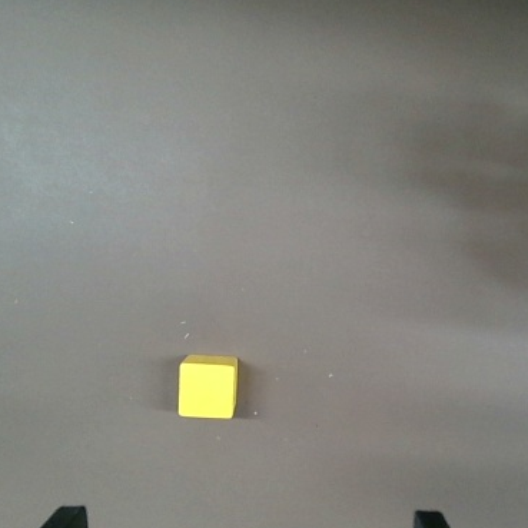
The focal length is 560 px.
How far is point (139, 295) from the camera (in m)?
0.54
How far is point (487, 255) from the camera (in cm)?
53.5
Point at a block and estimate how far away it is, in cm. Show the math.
Location: (208, 389)
Opposite edges: (178, 385), (238, 388)
Apparent size = √((238 - 178)² + (388 - 385)²) = 60 px
True size ≈ 5.3 cm
Distance = focal length · true size / apparent size = 560 · 5.3 / 60 = 49.5 cm
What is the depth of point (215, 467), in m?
0.56
